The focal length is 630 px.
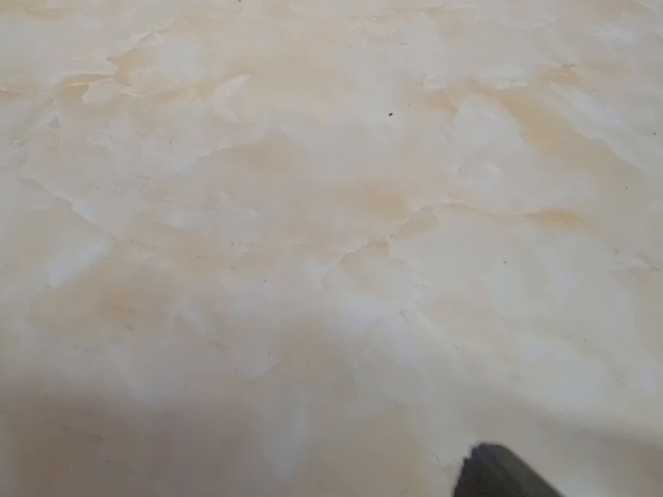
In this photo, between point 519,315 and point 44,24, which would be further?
point 44,24

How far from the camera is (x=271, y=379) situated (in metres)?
0.190

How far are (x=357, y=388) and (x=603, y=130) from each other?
0.474ft

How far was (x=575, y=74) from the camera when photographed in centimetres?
28.6

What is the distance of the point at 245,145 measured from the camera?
236mm

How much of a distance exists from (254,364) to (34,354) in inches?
2.58

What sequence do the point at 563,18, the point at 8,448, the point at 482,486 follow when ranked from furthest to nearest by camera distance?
the point at 563,18, the point at 8,448, the point at 482,486

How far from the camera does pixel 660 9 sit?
32.0 centimetres

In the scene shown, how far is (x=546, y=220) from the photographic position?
24.1 cm

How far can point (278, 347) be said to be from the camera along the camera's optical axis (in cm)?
19.6

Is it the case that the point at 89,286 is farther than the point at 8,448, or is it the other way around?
the point at 89,286

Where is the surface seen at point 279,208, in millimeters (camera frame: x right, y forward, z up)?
(-19, 223, 13)

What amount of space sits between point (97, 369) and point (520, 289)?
133 millimetres

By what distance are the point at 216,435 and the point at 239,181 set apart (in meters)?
0.084

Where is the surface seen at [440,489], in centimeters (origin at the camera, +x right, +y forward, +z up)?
(2.4, 18.6, -5.5)

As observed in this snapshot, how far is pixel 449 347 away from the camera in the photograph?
208mm

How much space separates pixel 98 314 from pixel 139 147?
0.218 feet

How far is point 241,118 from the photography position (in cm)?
24.3

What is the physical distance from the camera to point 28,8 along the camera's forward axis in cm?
25.8

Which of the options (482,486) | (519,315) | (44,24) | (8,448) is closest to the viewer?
(482,486)

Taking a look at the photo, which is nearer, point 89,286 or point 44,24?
point 89,286

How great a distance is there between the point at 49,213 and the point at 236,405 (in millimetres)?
88

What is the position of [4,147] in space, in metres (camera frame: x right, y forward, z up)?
(-0.124, 0.214, 0.034)
